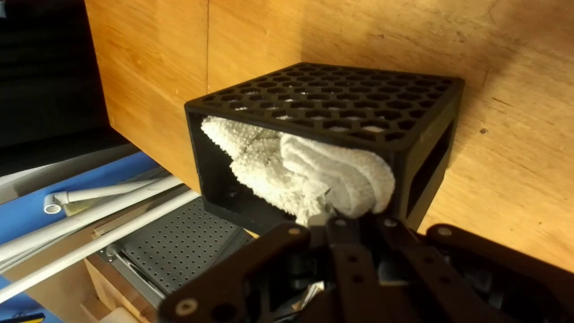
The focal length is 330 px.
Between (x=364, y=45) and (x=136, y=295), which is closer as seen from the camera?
(x=364, y=45)

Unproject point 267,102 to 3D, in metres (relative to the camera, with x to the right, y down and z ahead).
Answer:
(-0.013, -0.037, 0.202)

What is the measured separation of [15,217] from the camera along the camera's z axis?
102.9cm

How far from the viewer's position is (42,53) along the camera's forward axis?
0.57 metres

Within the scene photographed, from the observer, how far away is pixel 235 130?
0.662 ft

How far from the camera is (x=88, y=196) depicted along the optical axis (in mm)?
1113

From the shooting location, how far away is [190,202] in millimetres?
1207

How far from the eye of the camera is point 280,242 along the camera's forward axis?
0.11 metres

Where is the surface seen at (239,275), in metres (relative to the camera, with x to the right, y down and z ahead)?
(-0.014, 0.033, 0.096)

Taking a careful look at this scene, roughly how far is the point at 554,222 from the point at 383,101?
16.8 cm

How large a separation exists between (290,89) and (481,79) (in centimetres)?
12.9

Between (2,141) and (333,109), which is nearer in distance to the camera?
(333,109)

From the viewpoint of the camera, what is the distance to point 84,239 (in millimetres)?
1188

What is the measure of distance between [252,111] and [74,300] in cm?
169.8

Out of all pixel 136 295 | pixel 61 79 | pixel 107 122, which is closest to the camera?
pixel 61 79

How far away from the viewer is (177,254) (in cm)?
106.7

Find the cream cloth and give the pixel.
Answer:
[269,175]

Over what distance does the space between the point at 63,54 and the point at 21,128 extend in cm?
16.5
